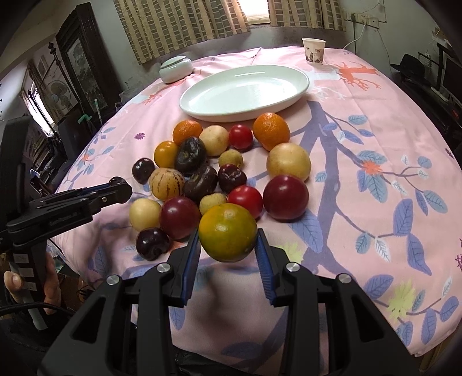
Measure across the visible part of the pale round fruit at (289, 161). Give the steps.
Actual size ≈ 4.4 cm
Edge pixels: (266, 159), (311, 163)
Apparent size = sqrt((311 - 266)^2 + (163 - 159)^2) = 45 px
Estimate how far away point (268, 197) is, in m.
0.14
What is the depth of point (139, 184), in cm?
23.6
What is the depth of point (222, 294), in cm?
11.3
